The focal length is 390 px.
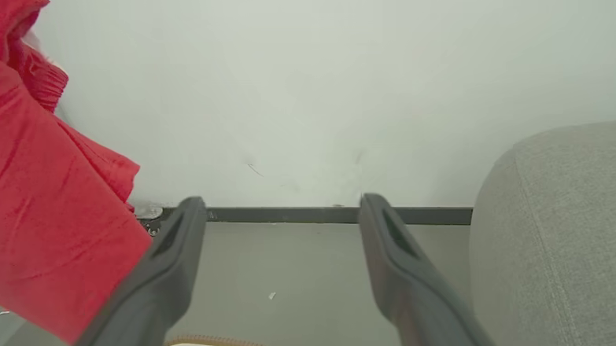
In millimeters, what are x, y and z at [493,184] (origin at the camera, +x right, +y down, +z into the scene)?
(220, 14, 491)

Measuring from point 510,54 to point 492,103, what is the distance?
8.5 cm

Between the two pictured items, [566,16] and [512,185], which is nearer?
[512,185]

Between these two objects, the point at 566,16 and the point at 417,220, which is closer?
the point at 566,16

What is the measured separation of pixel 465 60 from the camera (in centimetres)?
68.8

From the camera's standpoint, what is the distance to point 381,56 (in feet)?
2.34

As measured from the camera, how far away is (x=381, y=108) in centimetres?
76.7

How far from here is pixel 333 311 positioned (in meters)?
0.73

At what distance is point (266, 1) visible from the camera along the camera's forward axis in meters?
0.71

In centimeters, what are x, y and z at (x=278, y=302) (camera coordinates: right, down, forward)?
(-5.9, 26.0, 77.0)

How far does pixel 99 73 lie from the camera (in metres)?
0.87

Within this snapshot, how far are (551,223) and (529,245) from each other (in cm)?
2.6

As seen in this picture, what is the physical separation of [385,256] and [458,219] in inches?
32.76

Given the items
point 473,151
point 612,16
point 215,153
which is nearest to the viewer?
point 612,16

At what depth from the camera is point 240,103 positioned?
828 mm

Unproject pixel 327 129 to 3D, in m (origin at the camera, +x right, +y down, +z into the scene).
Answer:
(0.040, -0.090, 0.817)

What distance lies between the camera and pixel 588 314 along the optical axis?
279mm

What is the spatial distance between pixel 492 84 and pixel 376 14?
229 millimetres

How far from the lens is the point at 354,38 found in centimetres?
70.7

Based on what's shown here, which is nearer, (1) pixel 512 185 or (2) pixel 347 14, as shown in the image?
(1) pixel 512 185

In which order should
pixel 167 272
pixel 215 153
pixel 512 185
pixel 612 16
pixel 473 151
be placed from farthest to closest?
1. pixel 215 153
2. pixel 473 151
3. pixel 612 16
4. pixel 512 185
5. pixel 167 272

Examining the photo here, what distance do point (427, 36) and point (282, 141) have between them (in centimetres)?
34.4

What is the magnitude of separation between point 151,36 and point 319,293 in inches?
24.89
